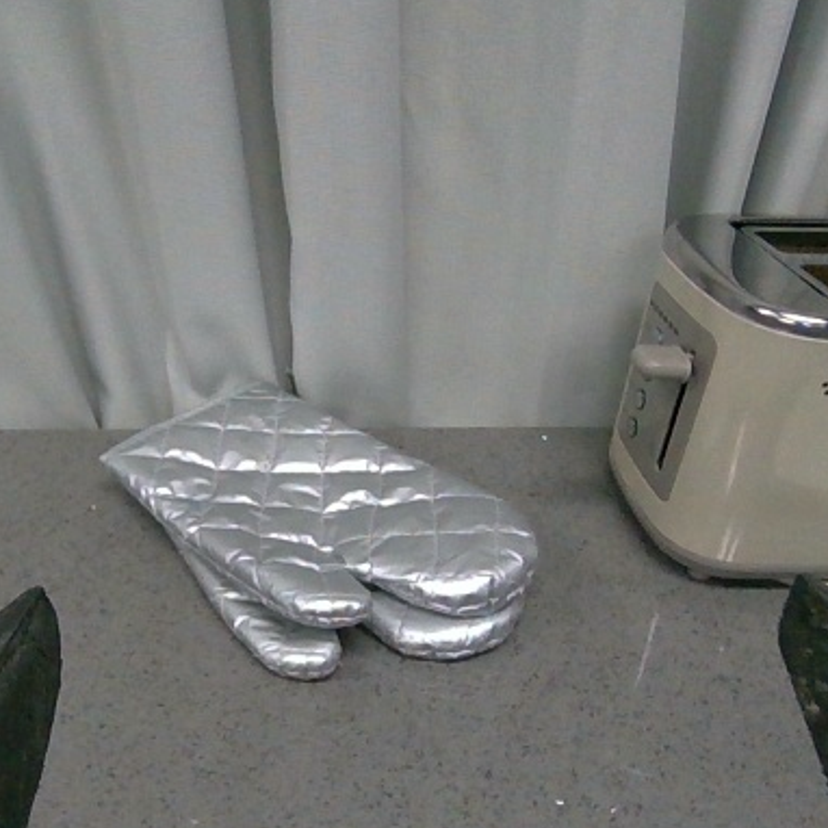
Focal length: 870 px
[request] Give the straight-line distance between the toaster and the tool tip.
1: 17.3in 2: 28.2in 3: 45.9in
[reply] 1: 17.3in
